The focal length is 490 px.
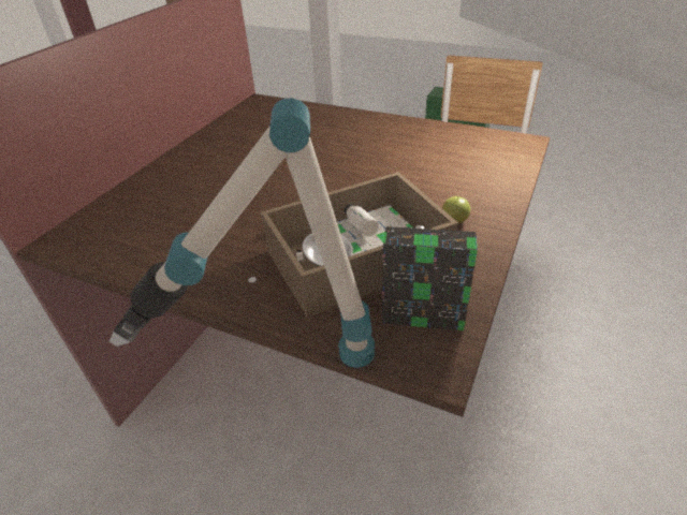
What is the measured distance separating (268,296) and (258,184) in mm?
489

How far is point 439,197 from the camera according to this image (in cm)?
140.7

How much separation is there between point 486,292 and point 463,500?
2.733 ft

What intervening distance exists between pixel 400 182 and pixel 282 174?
0.438m

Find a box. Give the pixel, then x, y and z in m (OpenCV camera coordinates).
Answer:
(427, 277), at (0.161, 0.038, 0.944)

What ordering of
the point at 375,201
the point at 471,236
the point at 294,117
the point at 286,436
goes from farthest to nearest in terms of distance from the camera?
the point at 286,436
the point at 375,201
the point at 471,236
the point at 294,117

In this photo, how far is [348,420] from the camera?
180.1 centimetres

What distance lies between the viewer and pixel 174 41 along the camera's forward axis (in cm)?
161.0

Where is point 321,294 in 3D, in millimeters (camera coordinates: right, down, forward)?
(-47, 79, 1047)

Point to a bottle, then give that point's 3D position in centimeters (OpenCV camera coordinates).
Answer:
(361, 220), at (4.1, -8.6, 114.8)

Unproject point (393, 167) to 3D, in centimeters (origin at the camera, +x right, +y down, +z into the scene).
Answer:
(15.7, -28.1, 154.8)

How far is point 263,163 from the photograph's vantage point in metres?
0.664

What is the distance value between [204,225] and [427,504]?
4.217 ft

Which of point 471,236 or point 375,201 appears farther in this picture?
point 375,201

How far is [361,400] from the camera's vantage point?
1.861 metres

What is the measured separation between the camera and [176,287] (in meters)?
0.750

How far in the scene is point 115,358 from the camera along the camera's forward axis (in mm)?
1715

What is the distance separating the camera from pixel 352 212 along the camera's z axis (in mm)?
1182

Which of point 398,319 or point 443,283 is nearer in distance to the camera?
point 443,283
